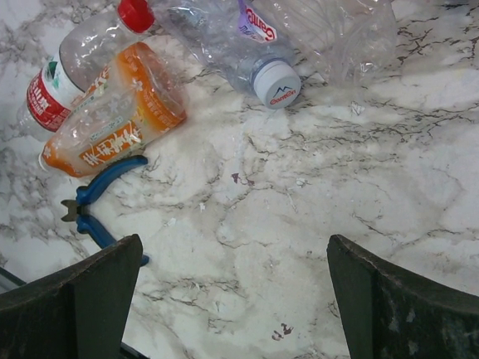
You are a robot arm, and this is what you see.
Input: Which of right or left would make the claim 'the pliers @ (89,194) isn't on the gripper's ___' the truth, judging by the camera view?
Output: Right.
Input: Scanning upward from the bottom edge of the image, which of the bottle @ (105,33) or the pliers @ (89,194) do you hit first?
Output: The pliers.
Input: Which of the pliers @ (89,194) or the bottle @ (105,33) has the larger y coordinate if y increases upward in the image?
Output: The bottle.
